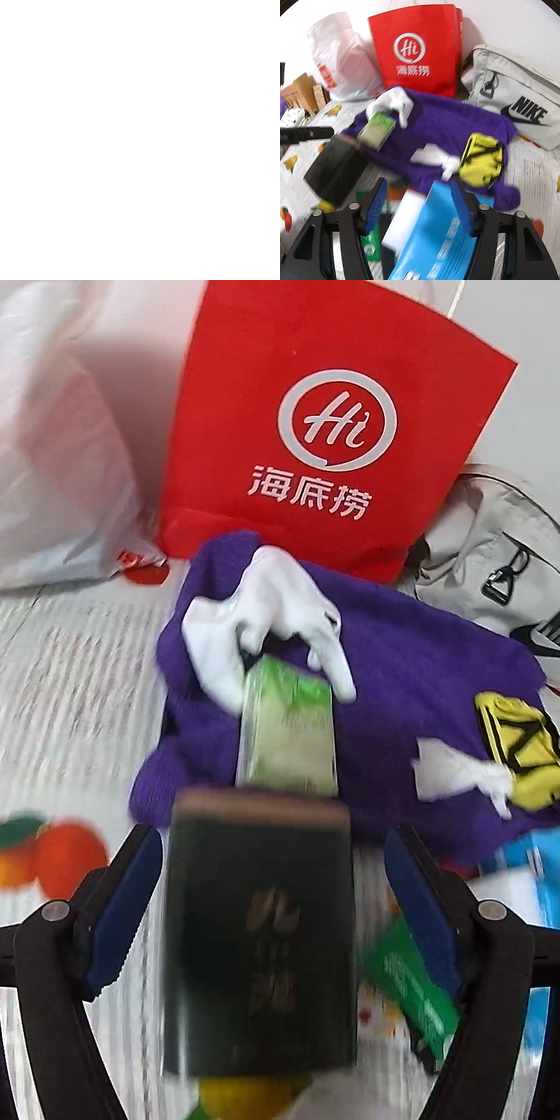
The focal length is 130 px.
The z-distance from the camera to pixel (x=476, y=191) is 18.5 centimetres.
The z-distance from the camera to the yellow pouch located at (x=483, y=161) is 19.1 centimetres.
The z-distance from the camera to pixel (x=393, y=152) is 26.2 centimetres.
